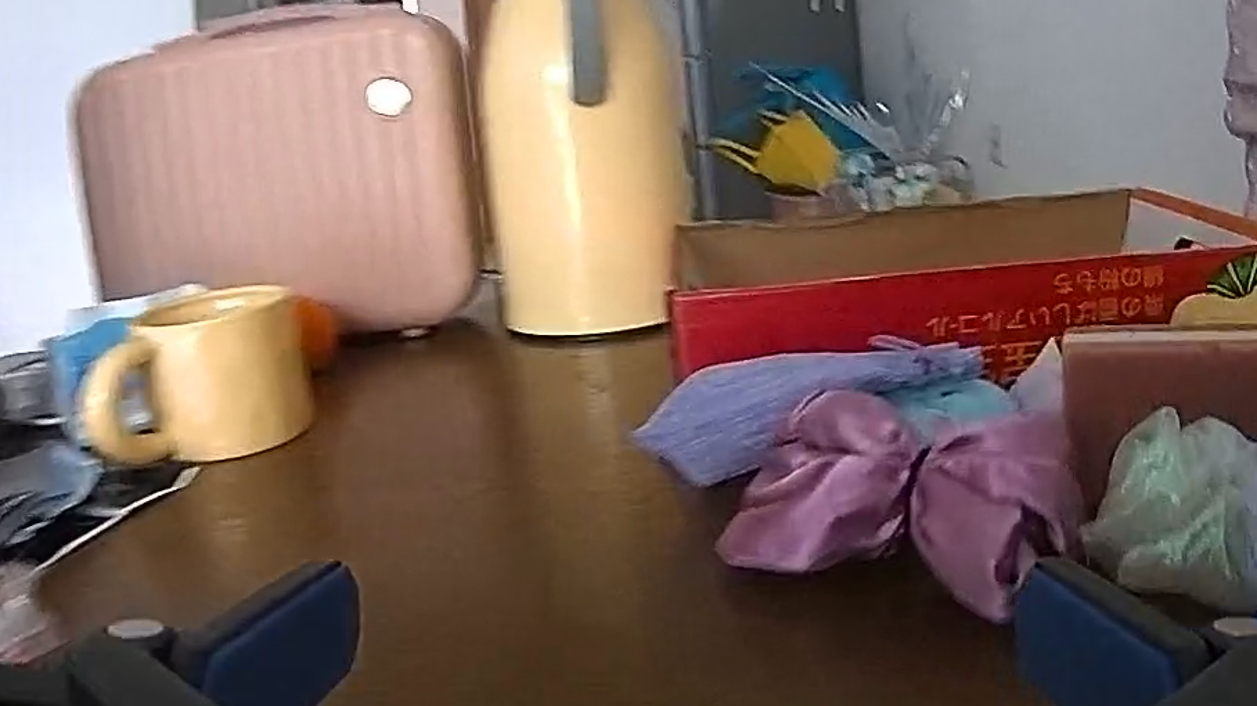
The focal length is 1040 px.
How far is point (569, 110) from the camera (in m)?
0.67
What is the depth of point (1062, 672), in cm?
11.7
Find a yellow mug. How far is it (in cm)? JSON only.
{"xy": [216, 356], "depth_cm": 50.2}
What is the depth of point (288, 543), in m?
0.41
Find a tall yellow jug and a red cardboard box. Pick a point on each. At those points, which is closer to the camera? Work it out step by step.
Tall yellow jug: at (577, 94), depth ≈ 65.4 cm
Red cardboard box: at (1009, 276), depth ≈ 46.8 cm
Comparison: 46.8 < 65.4
Closer: red cardboard box
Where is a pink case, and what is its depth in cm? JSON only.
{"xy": [301, 150], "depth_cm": 69.5}
